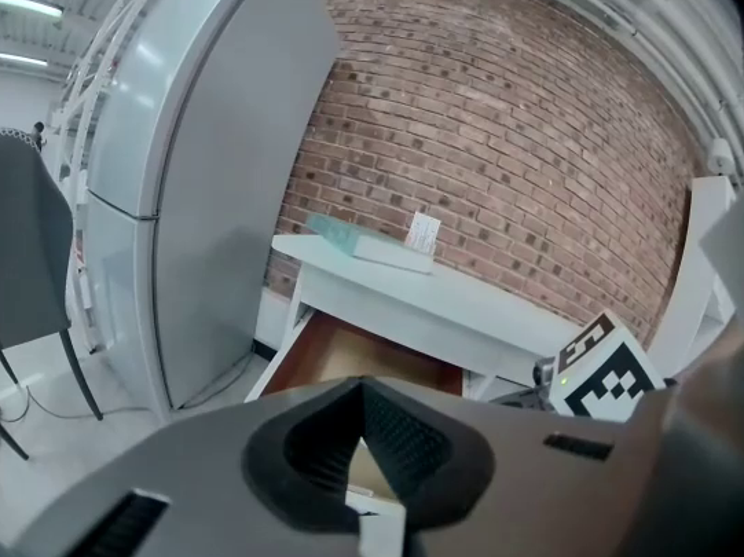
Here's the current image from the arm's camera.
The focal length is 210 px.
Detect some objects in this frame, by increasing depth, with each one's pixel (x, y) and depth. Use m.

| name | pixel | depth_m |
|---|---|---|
| white desk with drawer | [446, 314] | 0.201 |
| white label card | [422, 233] | 0.642 |

